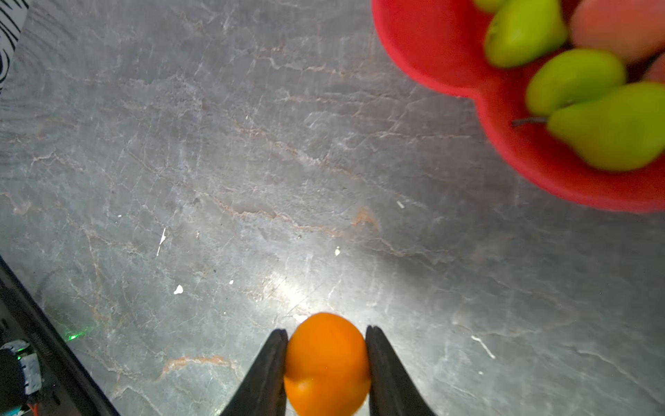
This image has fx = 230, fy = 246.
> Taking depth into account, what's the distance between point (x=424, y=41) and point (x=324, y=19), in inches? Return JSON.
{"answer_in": 3.6}
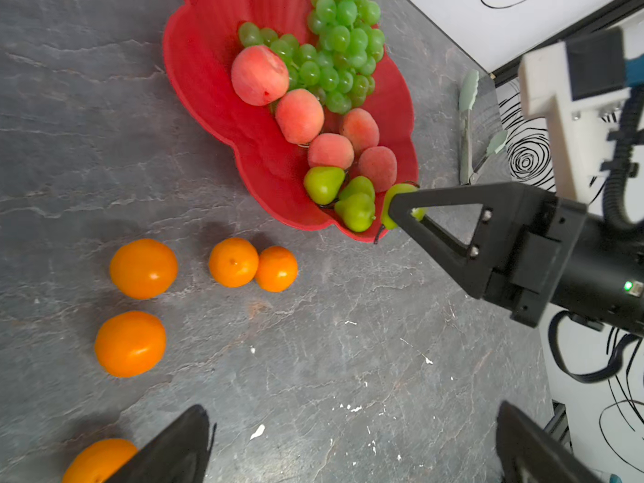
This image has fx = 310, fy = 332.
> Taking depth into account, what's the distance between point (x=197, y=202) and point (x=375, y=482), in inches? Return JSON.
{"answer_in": 11.1}
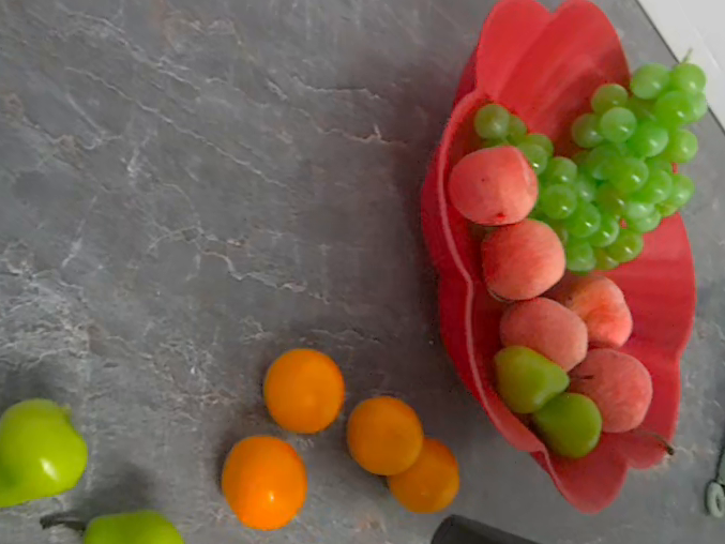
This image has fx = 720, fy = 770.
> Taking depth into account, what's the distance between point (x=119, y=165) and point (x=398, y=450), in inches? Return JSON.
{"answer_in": 6.6}
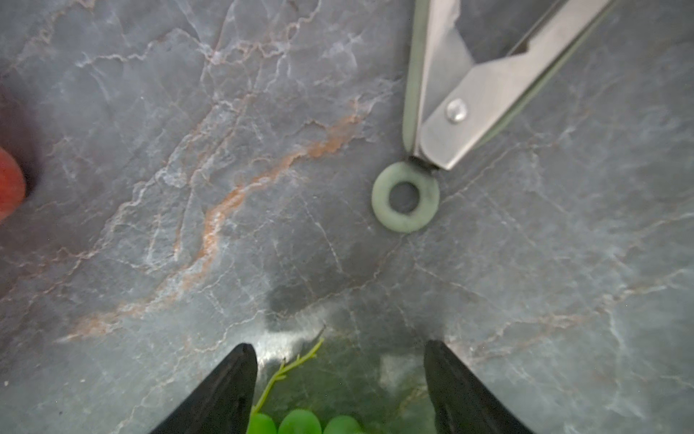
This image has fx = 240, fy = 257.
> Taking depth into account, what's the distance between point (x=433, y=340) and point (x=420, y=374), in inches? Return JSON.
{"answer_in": 0.6}
